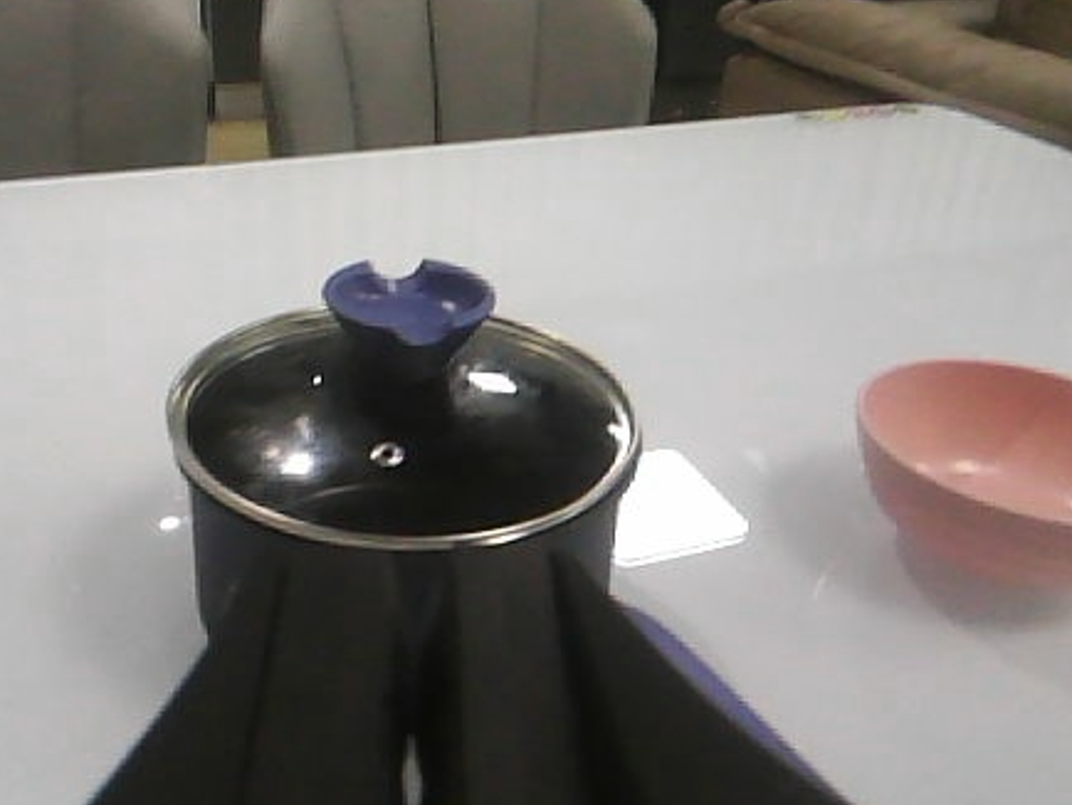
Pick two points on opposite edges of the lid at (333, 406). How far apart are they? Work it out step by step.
Actual size: about 16.8 cm
Opposite edges: (169, 406), (628, 406)
Apparent size = 628 - 169 = 459 px
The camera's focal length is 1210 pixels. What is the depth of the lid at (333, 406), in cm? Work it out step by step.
Depth = focal length * actual size / apparent size = 1210 * 16.8 / 459 = 44.3 cm
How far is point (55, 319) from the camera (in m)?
0.689
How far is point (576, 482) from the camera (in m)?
0.407
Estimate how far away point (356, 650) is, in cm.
9.3
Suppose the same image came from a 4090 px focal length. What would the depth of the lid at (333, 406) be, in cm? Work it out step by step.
Depth = focal length * actual size / apparent size = 4090 * 16.8 / 459 = 149.7 cm
